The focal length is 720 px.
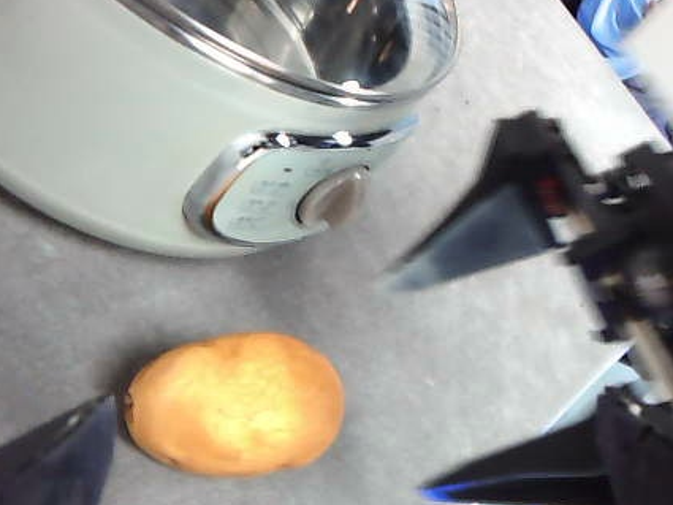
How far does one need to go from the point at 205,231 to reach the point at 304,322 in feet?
0.321

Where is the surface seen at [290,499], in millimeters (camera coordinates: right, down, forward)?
(-21, 115, 332)

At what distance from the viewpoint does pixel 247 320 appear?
0.372 m

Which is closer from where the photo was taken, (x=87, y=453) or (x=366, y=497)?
(x=87, y=453)

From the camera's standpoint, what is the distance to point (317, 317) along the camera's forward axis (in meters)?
0.402

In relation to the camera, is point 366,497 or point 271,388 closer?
point 271,388

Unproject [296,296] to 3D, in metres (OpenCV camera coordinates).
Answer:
(-0.022, 0.025, 0.401)

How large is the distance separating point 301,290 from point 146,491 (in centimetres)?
14.5

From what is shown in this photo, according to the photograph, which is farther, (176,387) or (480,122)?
(480,122)

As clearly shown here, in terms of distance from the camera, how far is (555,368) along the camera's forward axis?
0.508 meters

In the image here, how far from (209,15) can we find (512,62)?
0.401 metres

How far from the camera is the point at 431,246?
0.942 feet

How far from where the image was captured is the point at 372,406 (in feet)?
1.284

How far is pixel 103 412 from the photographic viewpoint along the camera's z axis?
12.5 centimetres

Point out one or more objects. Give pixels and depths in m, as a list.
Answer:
- potato (236,402): 0.287 m

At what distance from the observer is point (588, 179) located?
0.253m

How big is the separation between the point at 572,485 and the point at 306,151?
0.520ft

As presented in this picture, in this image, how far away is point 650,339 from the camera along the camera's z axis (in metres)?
0.225
